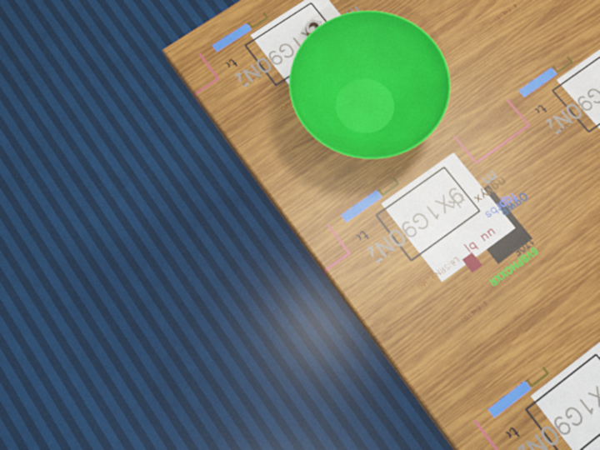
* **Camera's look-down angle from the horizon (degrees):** 76°
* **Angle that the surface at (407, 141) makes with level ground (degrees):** 53°
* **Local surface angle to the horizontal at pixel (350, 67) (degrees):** 42°
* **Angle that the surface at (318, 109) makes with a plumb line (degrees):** 45°
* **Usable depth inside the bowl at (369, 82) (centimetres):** 6.3 centimetres
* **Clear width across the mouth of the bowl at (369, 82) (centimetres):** 17.8 centimetres
